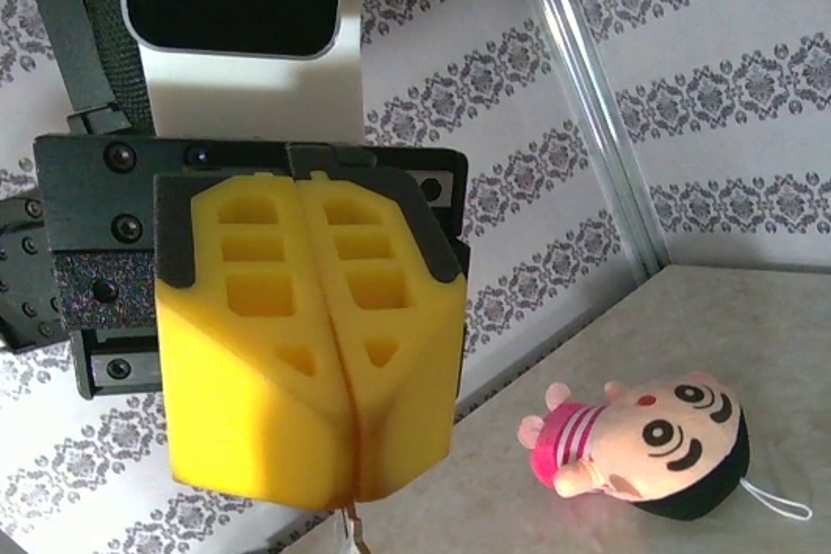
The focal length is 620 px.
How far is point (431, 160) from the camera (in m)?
0.16
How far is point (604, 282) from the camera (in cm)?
88.4
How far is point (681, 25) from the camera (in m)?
0.65
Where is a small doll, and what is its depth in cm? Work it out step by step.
Pixel: (664, 448)
Opposite edges: (531, 458), (748, 441)
Size in pixels = sqrt((748 - 531)^2 + (458 - 441)^2) = 218 px
True size: about 16.9 cm
Depth = focal length * true size / size in pixels = 620 * 16.9 / 218 = 48.1 cm
